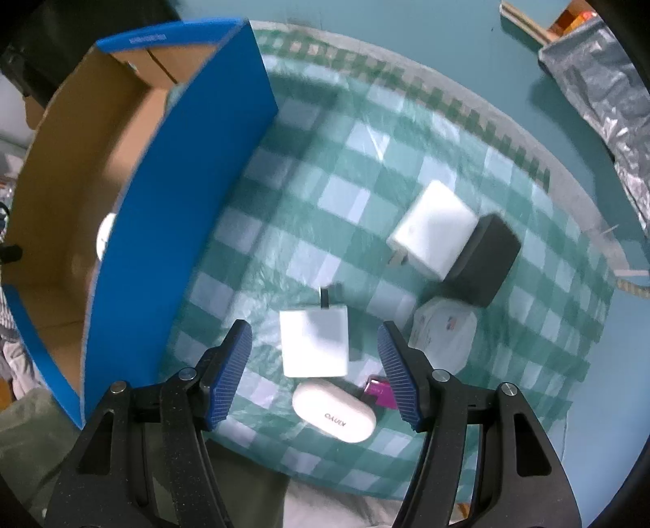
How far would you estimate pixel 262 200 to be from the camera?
200 mm

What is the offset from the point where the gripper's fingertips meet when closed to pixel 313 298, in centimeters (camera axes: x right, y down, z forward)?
(-0.2, -0.8, 6.7)

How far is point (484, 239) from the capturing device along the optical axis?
0.150 m

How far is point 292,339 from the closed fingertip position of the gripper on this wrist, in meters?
0.048

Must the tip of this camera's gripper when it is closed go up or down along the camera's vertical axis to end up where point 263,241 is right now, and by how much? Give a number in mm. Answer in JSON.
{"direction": "up", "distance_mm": 54}

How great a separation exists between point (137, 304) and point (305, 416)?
14.8 cm

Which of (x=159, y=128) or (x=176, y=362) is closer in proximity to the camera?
(x=159, y=128)

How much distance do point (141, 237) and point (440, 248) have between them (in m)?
0.194

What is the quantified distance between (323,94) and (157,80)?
19.7 centimetres

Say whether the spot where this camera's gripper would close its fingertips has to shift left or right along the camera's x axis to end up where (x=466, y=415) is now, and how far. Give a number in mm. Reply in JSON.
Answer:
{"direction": "right", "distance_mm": 43}

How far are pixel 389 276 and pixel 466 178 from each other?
0.120 meters

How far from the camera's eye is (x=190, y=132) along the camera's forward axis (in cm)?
11.5

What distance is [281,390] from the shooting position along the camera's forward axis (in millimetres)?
196

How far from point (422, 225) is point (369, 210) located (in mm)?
47

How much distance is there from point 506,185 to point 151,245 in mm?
303

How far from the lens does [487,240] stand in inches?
5.90

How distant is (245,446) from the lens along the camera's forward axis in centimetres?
19.6

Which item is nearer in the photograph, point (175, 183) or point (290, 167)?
point (175, 183)

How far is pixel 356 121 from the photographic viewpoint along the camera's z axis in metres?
0.197

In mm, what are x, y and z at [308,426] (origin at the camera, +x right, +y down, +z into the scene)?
(-6, 149, 193)

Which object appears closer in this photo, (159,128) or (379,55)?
(159,128)

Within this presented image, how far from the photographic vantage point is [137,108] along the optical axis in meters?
0.213

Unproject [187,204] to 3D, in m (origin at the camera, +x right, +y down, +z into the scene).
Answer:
(-0.085, -0.039, 0.149)

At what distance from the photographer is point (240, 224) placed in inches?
7.91

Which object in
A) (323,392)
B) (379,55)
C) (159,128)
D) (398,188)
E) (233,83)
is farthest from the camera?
(379,55)

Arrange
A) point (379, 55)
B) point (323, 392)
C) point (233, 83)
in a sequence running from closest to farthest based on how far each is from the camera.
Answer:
point (233, 83) < point (323, 392) < point (379, 55)

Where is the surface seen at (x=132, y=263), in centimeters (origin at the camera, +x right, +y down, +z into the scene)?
(-10.5, 0.1, 11.7)
